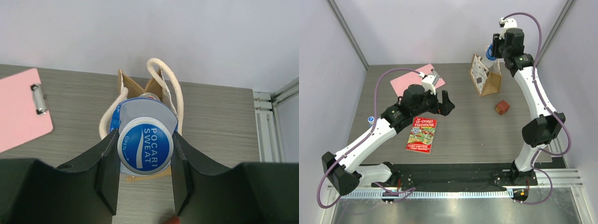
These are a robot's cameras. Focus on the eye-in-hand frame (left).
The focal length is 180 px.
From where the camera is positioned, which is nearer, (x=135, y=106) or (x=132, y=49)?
(x=135, y=106)

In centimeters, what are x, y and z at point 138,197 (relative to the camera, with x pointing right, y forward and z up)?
(-2.7, 43.6, -20.4)

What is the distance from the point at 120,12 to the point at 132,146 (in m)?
0.32

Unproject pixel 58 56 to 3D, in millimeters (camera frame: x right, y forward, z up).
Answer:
(-249, 491, 150)

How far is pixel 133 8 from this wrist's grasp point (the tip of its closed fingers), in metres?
0.28

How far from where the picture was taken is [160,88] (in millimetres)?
398

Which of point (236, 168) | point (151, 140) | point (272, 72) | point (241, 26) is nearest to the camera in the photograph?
point (236, 168)

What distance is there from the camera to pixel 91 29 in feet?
1.29

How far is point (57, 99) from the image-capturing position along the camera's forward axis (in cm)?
51.5

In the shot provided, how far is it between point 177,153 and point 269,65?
0.47m

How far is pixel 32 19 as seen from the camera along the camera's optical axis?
0.38 metres

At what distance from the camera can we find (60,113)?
50.1 cm

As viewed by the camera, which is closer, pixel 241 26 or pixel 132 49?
pixel 241 26

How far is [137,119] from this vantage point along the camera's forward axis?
0.10 m

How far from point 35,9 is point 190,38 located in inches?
12.48

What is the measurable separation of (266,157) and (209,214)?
0.54 meters

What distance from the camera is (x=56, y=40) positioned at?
17.04 inches

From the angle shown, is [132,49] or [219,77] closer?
[132,49]

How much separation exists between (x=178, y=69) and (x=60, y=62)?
33.3 cm

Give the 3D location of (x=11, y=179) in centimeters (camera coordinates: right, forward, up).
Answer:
(-2.5, 3.2, -1.2)

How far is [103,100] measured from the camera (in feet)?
1.70

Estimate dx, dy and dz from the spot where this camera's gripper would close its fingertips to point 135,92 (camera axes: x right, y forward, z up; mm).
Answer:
(-31, 260, 61)

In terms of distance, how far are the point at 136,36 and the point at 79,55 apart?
179mm

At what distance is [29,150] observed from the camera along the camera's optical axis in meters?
0.46

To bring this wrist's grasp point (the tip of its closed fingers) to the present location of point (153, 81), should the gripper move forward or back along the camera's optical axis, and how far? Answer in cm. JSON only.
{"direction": "forward", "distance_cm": 24.8}

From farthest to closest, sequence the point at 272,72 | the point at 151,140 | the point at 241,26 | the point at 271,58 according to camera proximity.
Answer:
the point at 272,72 → the point at 271,58 → the point at 241,26 → the point at 151,140

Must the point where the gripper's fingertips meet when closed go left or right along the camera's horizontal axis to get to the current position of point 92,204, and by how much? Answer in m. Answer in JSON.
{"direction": "left", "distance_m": 0.019}
